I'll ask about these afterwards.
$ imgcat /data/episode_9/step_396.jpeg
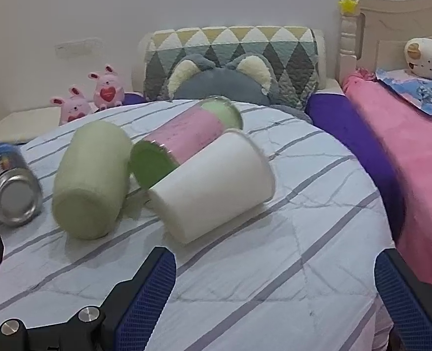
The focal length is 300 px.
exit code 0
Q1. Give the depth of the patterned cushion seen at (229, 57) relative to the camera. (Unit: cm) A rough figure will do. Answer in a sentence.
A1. Looking through the camera, the patterned cushion seen at (229, 57) is about 105 centimeters away.

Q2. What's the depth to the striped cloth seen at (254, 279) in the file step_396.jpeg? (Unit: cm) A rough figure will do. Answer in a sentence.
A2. The striped cloth seen at (254, 279) in the file step_396.jpeg lies at roughly 20 centimeters from the camera.

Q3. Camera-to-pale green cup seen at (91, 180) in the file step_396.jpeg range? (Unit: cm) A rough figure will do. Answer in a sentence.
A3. The pale green cup seen at (91, 180) in the file step_396.jpeg has a depth from the camera of 24 centimeters.

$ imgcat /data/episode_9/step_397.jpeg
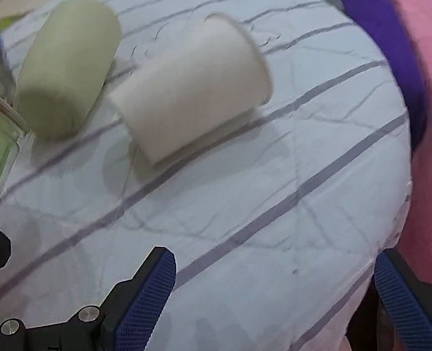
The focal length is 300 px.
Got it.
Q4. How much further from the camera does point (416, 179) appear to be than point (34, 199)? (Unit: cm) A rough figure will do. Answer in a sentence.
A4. The depth of point (416, 179) exceeds that of point (34, 199) by 30 centimeters.

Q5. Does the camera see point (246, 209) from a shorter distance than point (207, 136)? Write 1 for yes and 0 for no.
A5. 1

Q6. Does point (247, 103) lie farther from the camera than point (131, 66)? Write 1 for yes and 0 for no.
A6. 0

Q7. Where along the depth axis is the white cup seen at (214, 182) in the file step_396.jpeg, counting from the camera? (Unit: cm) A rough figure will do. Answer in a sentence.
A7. Along the camera's viewing axis, the white cup seen at (214, 182) in the file step_396.jpeg is 22 centimeters out.

